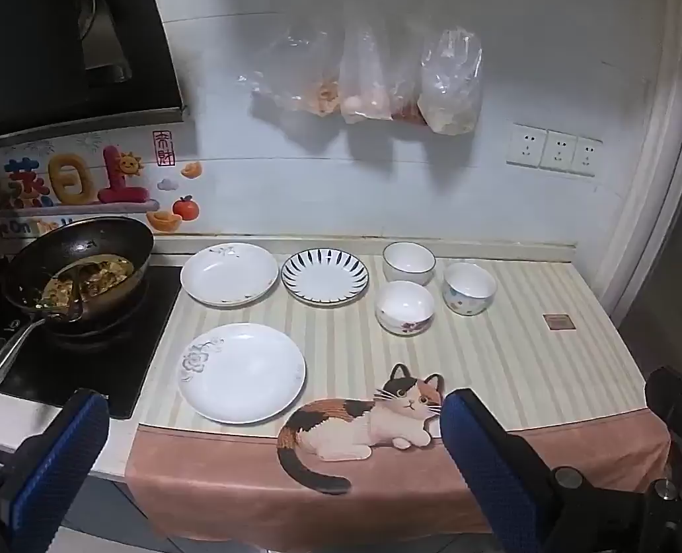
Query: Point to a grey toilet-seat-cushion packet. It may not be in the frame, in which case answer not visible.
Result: not visible
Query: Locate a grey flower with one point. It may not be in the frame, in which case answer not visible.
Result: (195, 361)
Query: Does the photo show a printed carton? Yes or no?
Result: No.
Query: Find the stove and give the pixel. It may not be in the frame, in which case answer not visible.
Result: (39, 346)
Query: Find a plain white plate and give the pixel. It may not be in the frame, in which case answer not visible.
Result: (227, 272)
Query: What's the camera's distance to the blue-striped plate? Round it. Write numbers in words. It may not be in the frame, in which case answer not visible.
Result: Eighty-five centimetres.
